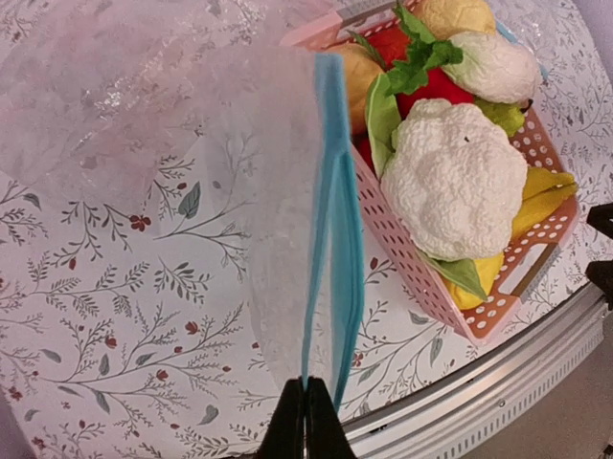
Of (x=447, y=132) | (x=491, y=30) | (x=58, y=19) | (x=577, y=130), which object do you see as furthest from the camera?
(x=577, y=130)

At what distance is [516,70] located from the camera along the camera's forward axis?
0.19 metres

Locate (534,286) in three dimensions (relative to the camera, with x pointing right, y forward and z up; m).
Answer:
(0.215, 0.248, -0.057)

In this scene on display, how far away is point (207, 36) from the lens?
0.918 ft

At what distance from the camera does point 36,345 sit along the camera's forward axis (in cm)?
23.3

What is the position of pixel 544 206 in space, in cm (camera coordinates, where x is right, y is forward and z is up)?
(26.2, 28.8, 2.1)

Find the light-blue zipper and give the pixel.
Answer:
(330,220)

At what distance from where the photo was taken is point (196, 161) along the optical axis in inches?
10.83

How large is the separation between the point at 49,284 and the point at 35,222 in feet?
0.20

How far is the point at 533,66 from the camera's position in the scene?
0.20m

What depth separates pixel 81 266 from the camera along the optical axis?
9.82 inches

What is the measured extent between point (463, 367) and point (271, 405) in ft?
0.72

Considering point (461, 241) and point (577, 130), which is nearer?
point (461, 241)

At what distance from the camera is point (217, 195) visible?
10.94 inches

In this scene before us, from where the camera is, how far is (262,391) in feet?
0.91

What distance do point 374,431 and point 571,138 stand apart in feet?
1.66

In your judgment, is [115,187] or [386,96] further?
[115,187]

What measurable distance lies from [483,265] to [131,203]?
295 mm
